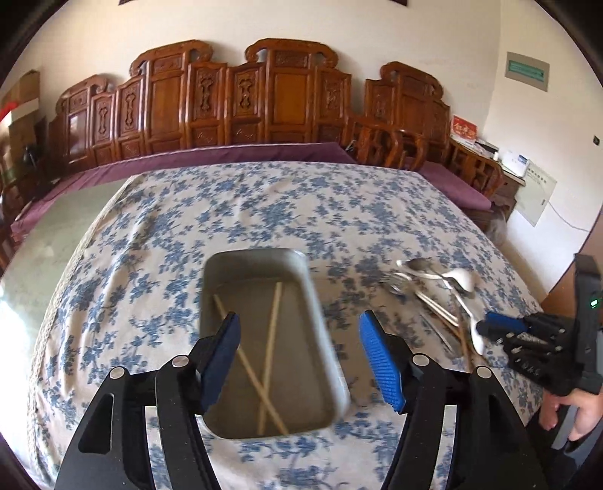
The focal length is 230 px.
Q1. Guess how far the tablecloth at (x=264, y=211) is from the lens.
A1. 0.442m

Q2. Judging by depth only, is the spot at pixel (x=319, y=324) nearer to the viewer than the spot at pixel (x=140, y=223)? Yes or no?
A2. yes

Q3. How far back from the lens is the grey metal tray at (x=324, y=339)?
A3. 0.212m

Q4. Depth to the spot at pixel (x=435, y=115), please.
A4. 1.197m

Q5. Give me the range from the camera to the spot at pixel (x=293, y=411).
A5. 0.194m

